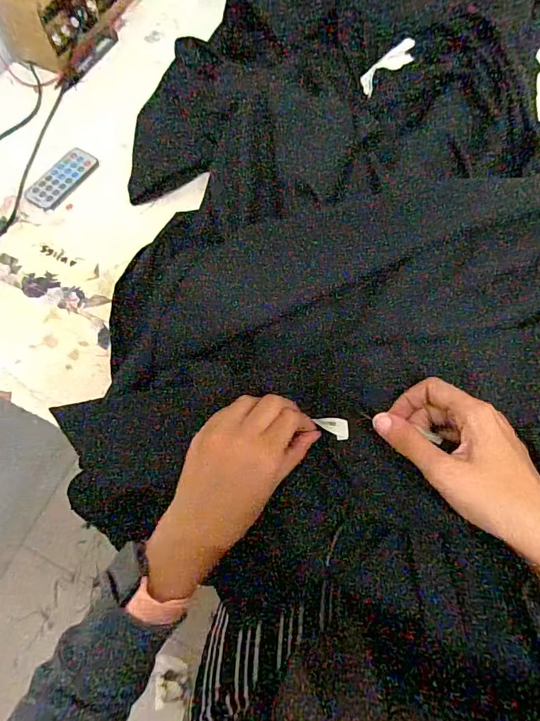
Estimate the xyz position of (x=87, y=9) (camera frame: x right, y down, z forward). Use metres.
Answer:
(-0.233, -0.450, 0.557)

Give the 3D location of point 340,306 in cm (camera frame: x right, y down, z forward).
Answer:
(6.7, -5.1, 41.1)

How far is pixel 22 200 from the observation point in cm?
48.7

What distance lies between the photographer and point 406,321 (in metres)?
0.394

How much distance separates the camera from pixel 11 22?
52.1 centimetres

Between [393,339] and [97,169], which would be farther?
[97,169]

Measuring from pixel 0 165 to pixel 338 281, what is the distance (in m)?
0.415

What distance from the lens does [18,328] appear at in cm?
43.9

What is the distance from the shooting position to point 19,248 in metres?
0.470

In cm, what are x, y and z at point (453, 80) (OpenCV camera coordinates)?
(17.9, -27.3, 41.8)

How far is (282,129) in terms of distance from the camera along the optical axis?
441mm

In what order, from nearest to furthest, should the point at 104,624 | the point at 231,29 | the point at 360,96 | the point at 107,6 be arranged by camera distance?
the point at 104,624
the point at 360,96
the point at 231,29
the point at 107,6

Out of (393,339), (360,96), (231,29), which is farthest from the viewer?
(231,29)

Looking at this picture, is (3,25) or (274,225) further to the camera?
(3,25)

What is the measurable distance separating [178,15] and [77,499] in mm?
625

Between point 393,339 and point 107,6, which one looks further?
point 107,6

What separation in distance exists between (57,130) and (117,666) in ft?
1.809

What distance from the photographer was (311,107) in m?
0.447

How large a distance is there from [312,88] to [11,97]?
378 millimetres

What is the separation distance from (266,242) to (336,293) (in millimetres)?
84

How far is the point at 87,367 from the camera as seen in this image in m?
0.424

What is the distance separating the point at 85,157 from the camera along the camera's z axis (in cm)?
50.1

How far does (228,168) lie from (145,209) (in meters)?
0.117
